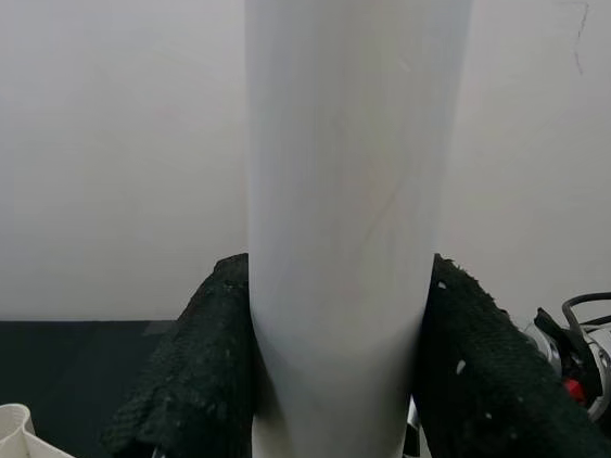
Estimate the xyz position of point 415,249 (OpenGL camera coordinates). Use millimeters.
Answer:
(16, -3, -66)

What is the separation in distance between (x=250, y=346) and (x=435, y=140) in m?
0.044

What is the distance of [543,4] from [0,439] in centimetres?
70.7

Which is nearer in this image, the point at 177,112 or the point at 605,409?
the point at 605,409

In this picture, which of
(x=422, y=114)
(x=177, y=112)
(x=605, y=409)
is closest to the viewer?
(x=422, y=114)

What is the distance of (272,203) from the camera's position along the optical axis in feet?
0.209

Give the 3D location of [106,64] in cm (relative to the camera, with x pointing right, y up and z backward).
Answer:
(-24.0, 19.9, -52.5)

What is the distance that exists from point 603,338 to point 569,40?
1.223ft

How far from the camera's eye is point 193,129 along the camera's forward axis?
556 millimetres

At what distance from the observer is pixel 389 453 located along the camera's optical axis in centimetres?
8.4

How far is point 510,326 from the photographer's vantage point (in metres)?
0.069

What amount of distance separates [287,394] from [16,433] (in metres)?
0.433

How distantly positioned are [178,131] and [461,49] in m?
0.539

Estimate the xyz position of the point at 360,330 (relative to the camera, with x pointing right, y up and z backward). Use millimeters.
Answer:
(8, -15, -67)

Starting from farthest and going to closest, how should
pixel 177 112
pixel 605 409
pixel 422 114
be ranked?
pixel 177 112
pixel 605 409
pixel 422 114

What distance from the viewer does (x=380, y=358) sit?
0.233 feet

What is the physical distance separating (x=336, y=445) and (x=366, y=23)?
67mm

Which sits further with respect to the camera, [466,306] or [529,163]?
[529,163]

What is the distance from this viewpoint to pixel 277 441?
0.081 m

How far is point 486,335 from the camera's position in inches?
2.57

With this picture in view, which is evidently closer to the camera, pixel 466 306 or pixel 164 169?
pixel 466 306

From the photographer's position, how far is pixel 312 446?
0.078 meters

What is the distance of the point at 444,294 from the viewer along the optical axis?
7.6cm
